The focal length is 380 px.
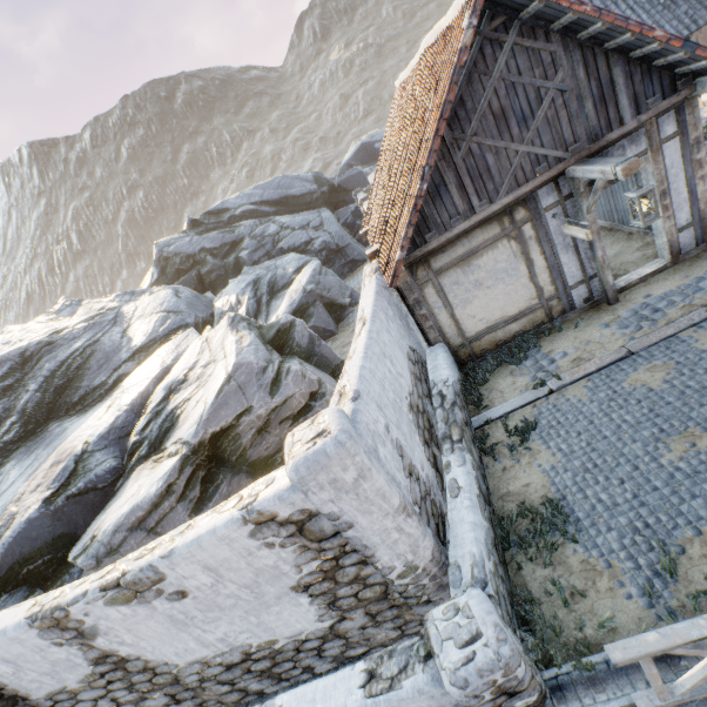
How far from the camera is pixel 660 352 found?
6199mm

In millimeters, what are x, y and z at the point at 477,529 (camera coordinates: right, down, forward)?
(1504, 2133, 4508)

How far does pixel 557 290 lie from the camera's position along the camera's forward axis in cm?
786

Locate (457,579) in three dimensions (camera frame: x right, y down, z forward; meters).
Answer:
(1.15, 2.50, 4.09)

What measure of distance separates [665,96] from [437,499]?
741 cm

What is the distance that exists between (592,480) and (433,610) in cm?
296

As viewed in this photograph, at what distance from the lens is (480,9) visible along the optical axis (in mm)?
5083

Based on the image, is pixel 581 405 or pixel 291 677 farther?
pixel 581 405

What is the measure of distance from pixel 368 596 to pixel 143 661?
123 inches

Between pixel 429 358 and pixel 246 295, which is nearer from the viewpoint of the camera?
pixel 429 358

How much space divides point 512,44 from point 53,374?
55.8 feet

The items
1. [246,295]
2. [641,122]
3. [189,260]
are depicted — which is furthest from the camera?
[189,260]

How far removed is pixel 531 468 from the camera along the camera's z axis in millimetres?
5808

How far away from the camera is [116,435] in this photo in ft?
33.7

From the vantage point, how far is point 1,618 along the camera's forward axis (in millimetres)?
4668

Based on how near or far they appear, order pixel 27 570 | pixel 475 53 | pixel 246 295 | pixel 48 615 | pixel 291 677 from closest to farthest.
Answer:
pixel 48 615 < pixel 291 677 < pixel 475 53 < pixel 27 570 < pixel 246 295

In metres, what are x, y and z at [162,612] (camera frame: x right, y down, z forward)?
(-2.22, 3.02, 4.34)

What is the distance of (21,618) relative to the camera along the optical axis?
14.6 ft

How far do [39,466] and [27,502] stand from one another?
1585mm

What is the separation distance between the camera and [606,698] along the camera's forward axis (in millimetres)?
3432

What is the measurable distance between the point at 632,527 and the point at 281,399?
6196 millimetres

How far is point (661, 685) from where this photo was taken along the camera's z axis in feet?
9.87

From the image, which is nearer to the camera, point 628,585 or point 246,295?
point 628,585
